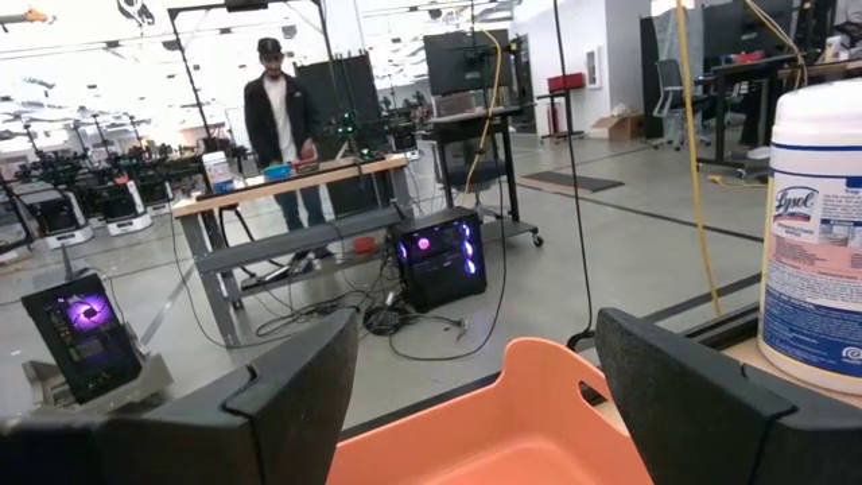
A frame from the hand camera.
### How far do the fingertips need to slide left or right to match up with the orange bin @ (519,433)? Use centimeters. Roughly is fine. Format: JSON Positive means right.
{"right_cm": 5}

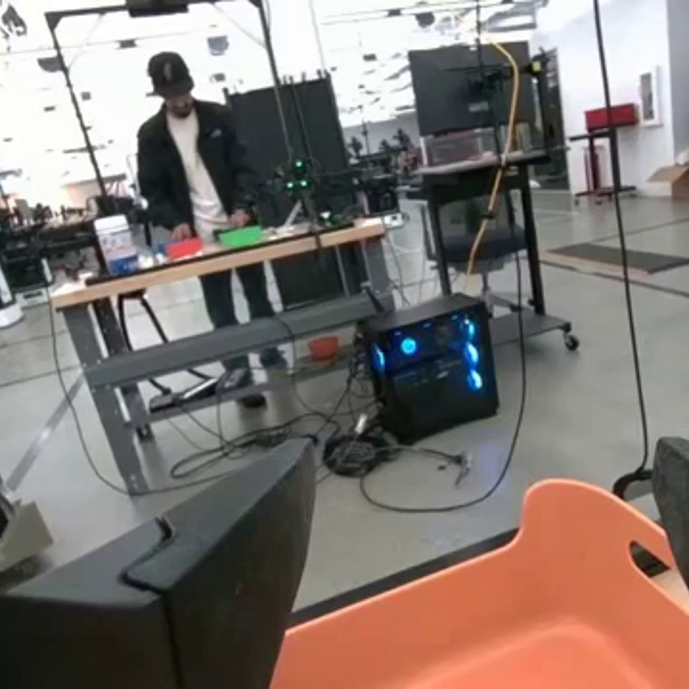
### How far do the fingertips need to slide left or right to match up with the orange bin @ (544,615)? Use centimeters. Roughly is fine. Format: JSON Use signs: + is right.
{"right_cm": 5}

